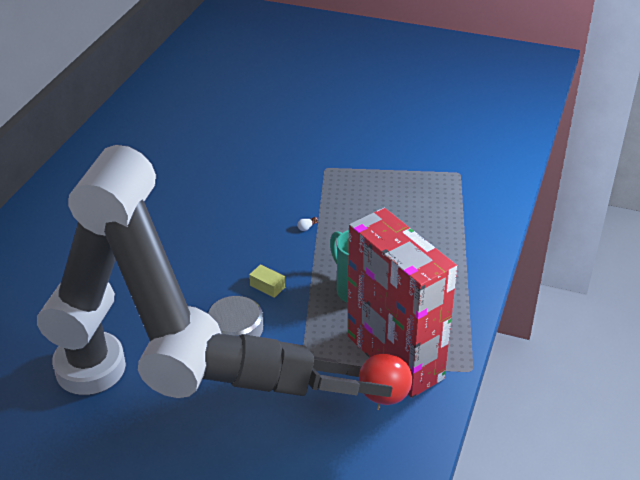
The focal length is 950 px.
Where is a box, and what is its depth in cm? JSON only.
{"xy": [400, 296], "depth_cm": 126.3}
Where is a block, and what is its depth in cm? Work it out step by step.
Pixel: (267, 281)
Endpoints: (252, 273), (282, 288)
Span in the image = sqrt((282 - 252)**2 + (288 - 273)**2) = 34 px
Actual span ~ 5.4 cm
Depth = focal length * actual span / span in the image = 950 * 5.4 / 34 = 150.9 cm
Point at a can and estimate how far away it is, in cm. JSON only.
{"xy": [237, 316], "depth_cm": 143.0}
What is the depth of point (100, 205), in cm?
111.6
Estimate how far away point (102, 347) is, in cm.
135.3
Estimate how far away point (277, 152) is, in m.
1.815
